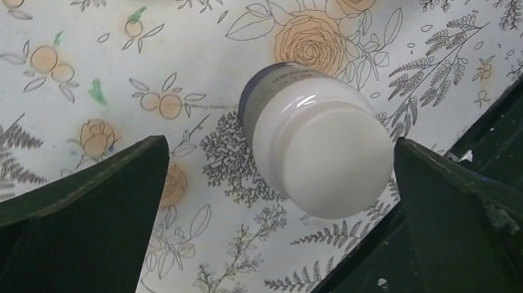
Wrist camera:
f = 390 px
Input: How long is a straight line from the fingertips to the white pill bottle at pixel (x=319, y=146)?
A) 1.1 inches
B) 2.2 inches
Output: A) 1.1 inches
